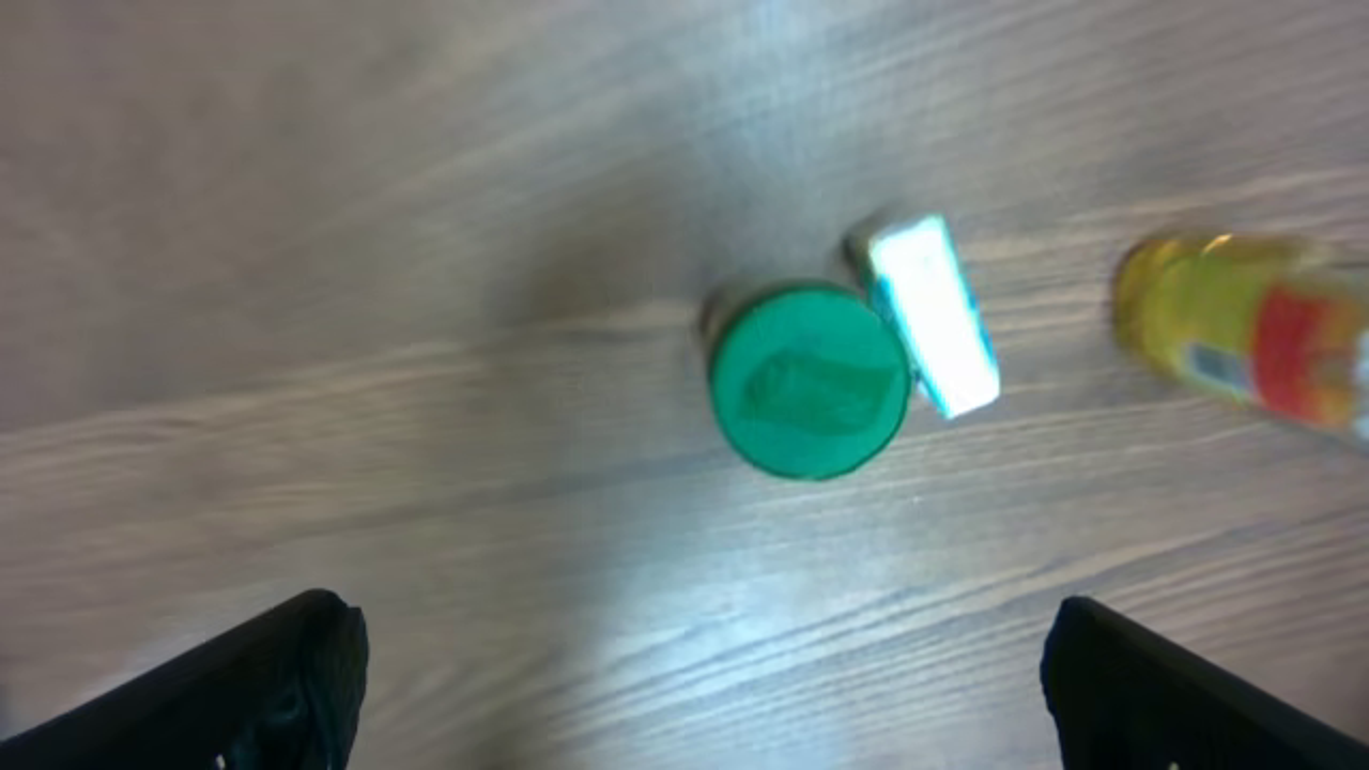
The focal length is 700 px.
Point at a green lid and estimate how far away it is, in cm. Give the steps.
Location: (809, 375)
Edges: (736, 317), (880, 451)
Size in pixels = √((880 - 736)² + (451 - 317)²) = 197 px
Real size ≈ 6.5 cm
Distance from the camera = focal length × real size / size in pixels = 700 × 6.5 / 197 = 23.1 cm
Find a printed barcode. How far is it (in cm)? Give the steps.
Location: (1220, 366)
Edges: (1187, 356), (1249, 379)
Size in pixels = √((1249 - 1187)² + (379 - 356)²) = 66 px
Real size ≈ 2.4 cm
Distance from the camera = focal length × real size / size in pixels = 700 × 2.4 / 66 = 25.5 cm
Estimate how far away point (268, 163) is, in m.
0.283
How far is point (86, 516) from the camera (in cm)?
32.6
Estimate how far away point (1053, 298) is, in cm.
29.9
